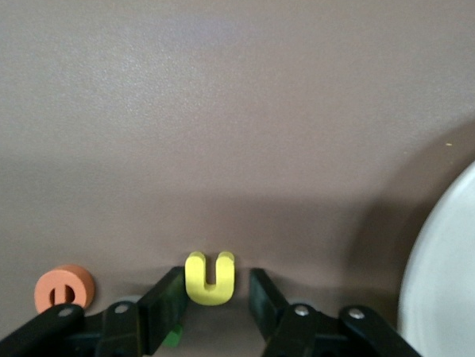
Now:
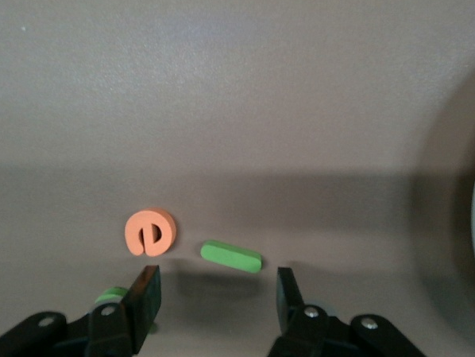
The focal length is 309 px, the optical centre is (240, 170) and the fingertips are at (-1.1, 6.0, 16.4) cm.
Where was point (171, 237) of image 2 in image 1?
[85, 298]
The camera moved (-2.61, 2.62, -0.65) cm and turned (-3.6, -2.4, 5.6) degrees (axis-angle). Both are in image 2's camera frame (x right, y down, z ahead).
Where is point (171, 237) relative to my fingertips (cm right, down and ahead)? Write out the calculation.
Same point in image 1: (85, 298)
Lens distortion: small
Without the rotation = (85, 298) rotated by (3.6, 2.4, -5.6) degrees = (116, 287)
Parallax in x = 116 - 171 = -55 px
Pixels from centre = 116 - 240 = -124 px
Depth = (focal length * move right - pixels from centre * move ahead) / parallax = (309 * (-2.61) - (-124) * (-0.65)) / (-55) = (-806.49 - 80.6) / (-55) = -887.09 / (-55) = 16.1 cm
Right of the camera = (x - centre x) * depth / focal length = (171 - 240) * 16.1 / 309 = -3.6 cm
Down from the camera = (y - centre y) * depth / focal length = (237 - 170) * 16.1 / 309 = 3.5 cm
From the fingertips = (right, down, depth) - fingertips = (-3.6, 3.5, 16.1) - (-1.1, 6.0, 16.4) = (-2.5, -2.5, -0.3) cm
Between the fingers? no
